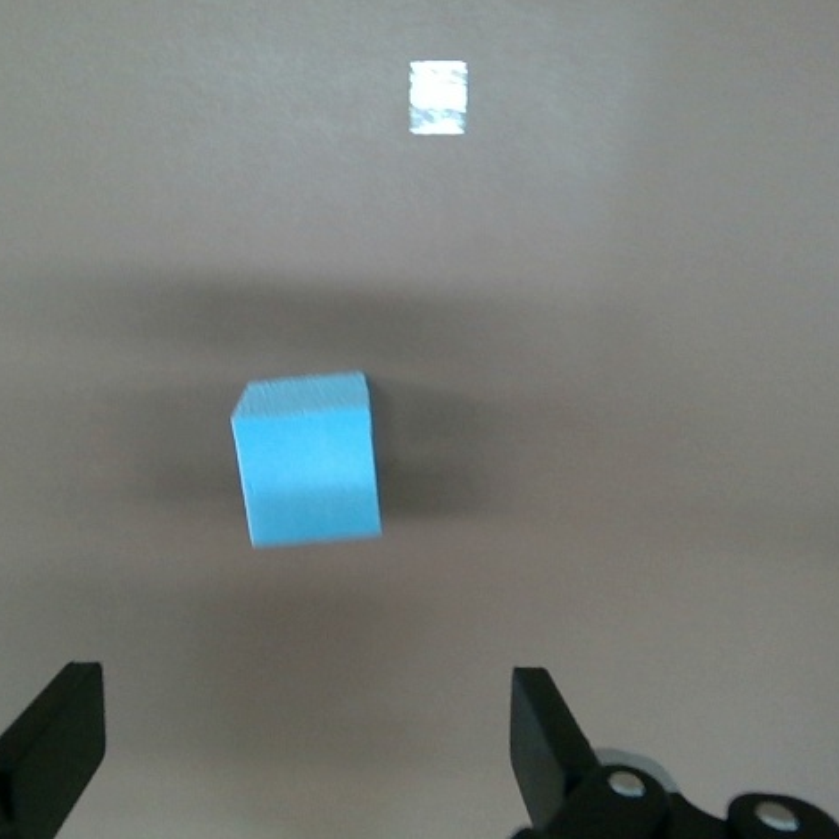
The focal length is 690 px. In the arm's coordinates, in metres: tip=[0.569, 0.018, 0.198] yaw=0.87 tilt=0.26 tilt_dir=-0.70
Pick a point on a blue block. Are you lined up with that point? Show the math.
Blue block: at (302, 429)
Going straight down, the gripper lands at: (328, 454)
Gap right in the picture ≈ -0.010 m
Gap up in the picture ≈ 0.011 m
Picture right, in the arm's axes = (cos(yaw), sin(yaw)) = (cos(0.87), sin(0.87)) = (0.645, 0.764)
Picture up, in the arm's axes = (-sin(yaw), cos(yaw)) = (-0.764, 0.645)
Move = gap right × picture right + gap up × picture up = -0.010 × (0.645, 0.764) + 0.011 × (-0.764, 0.645) = (-0.015, -0.001) m
Target = tip + move = (0.569, 0.018) + (-0.015, -0.001) = (0.554, 0.017) m
Distance to move = √((-0.015)² + (-0.001)²) = 0.015 m
Lined up (within 0.02 m)? 0.015 < 0.02, so yes
